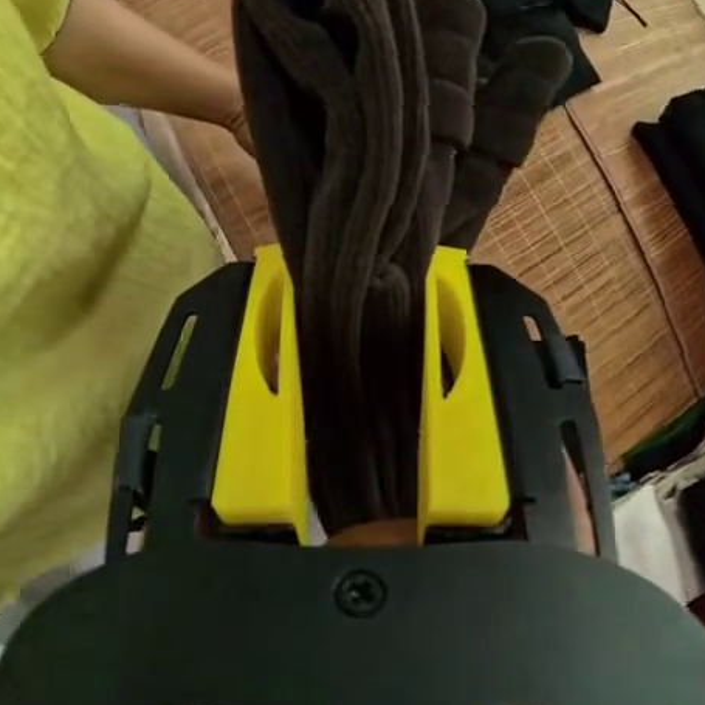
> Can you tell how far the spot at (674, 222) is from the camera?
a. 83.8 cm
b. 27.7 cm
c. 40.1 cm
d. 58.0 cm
a
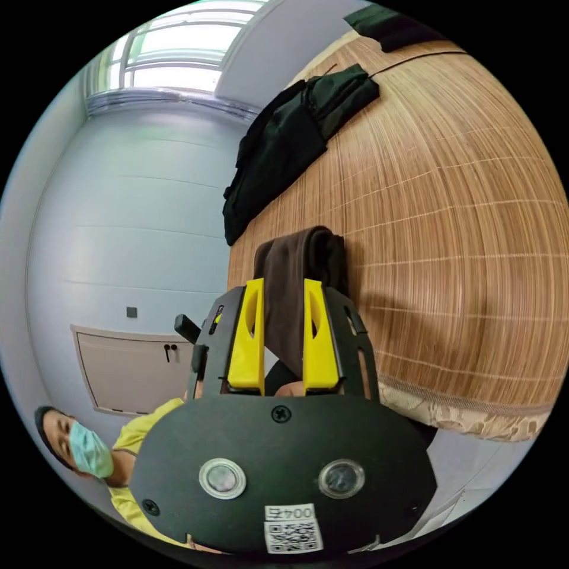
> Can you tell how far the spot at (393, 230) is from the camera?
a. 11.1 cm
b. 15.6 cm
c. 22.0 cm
c
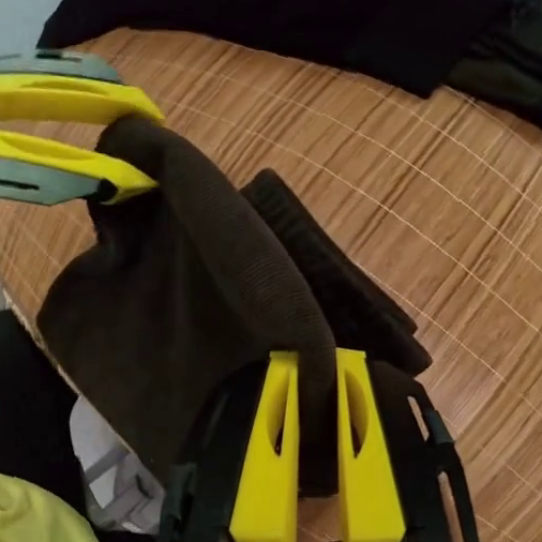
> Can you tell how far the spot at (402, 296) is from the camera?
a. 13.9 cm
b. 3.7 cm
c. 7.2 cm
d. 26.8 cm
d
